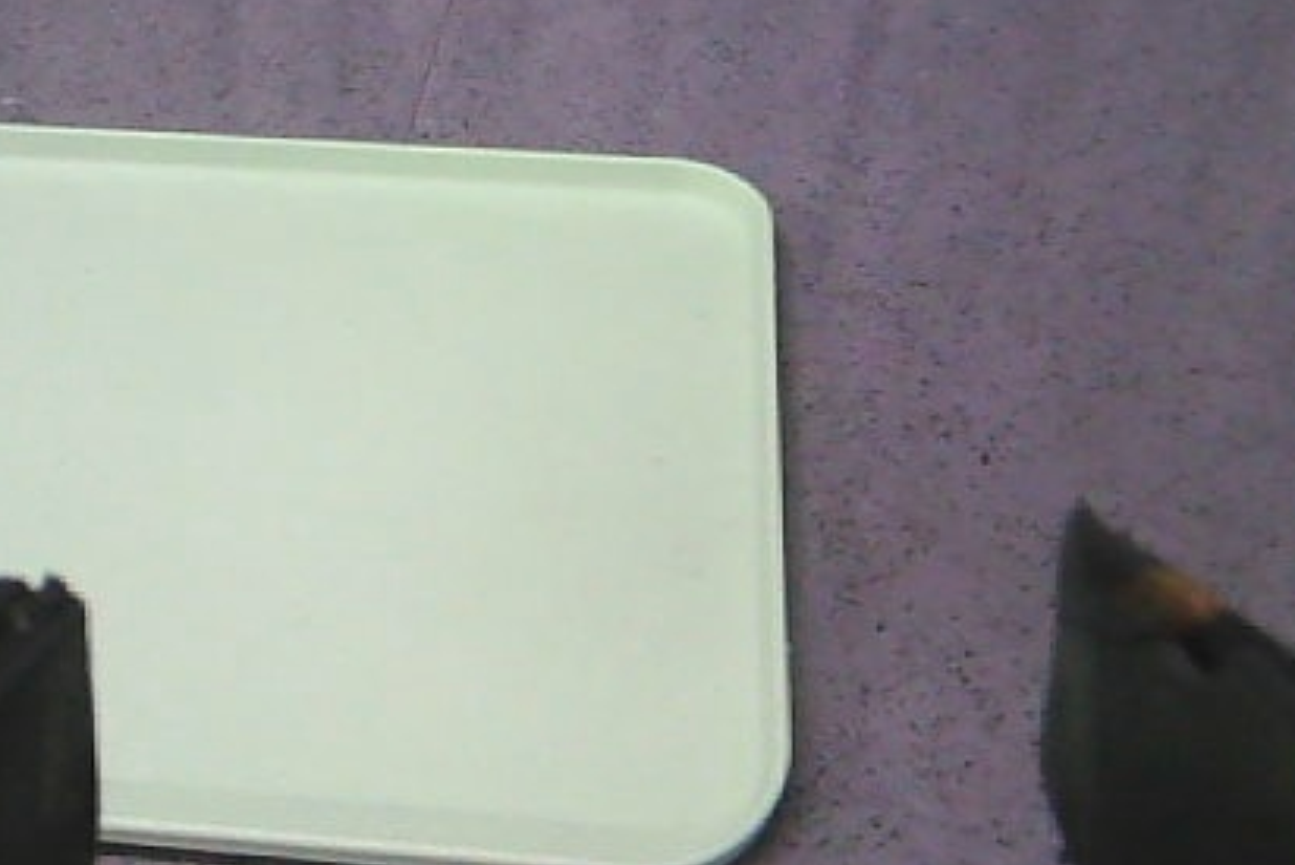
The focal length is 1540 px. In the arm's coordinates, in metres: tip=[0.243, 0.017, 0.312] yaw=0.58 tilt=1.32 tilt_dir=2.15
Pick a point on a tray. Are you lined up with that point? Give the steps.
Tray: pixel (388, 438)
Going straight down, the gripper lands: below the image
Offset right in the image ≈ -0.052 m
Offset up in the image ≈ 0.244 m
Image right, in the arm's axes = (cos(yaw), sin(yaw)) = (cos(0.58), sin(0.58)) = (0.836, 0.548)
Image up, in the arm's axes = (-sin(yaw), cos(yaw)) = (-0.548, 0.836)
Move = offset right * image right + offset up * image up = -0.052 * (0.836, 0.548) + 0.244 * (-0.548, 0.836) = (-0.177, 0.175) m
Goal = tip + move = (0.243, 0.017) + (-0.177, 0.175) = (0.066, 0.192) m
Distance to move = sqrt((-0.177)^2 + 0.175^2) = 0.249 m
Lined up (within 0.02 m)? 0.249 >= 0.02, so no
